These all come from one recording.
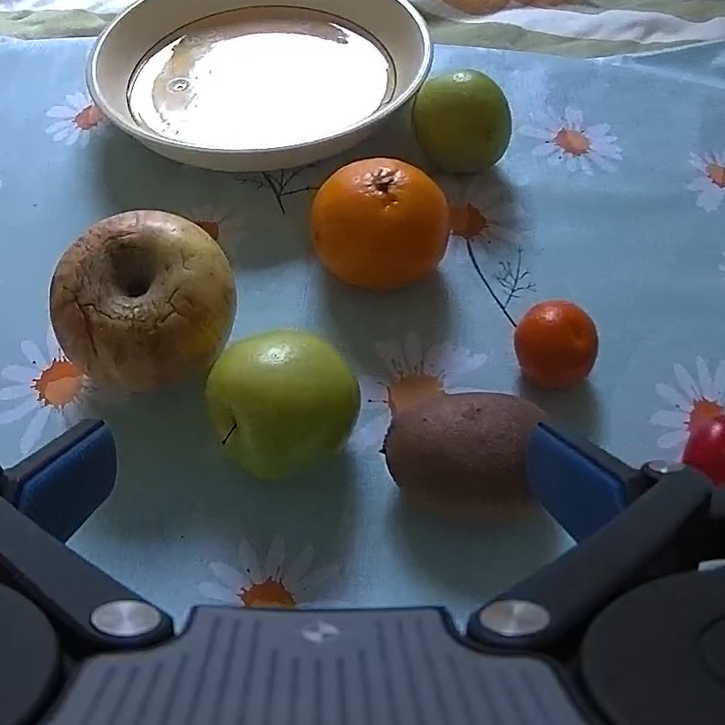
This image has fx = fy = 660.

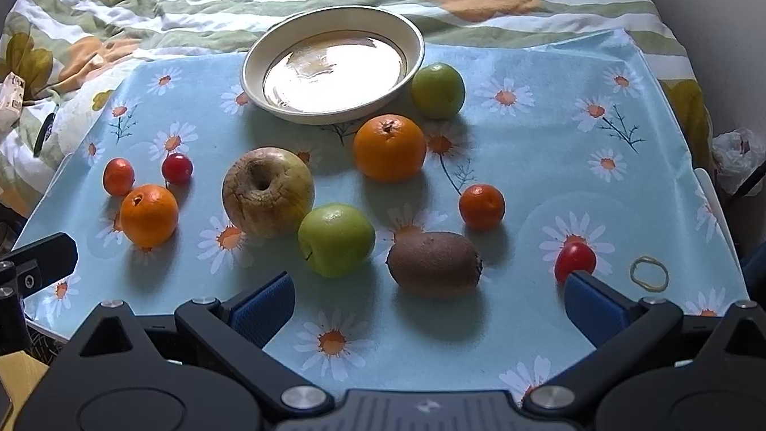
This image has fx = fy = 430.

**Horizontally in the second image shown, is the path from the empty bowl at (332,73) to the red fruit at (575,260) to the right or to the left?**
right

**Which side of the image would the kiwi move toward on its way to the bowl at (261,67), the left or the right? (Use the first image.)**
left

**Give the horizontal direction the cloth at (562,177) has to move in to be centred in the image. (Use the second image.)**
left

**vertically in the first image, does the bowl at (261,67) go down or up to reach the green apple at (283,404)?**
down

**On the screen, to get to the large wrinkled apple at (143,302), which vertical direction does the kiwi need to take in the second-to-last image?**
up

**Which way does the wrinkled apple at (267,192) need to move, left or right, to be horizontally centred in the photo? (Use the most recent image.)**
right

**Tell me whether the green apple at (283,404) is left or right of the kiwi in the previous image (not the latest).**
left

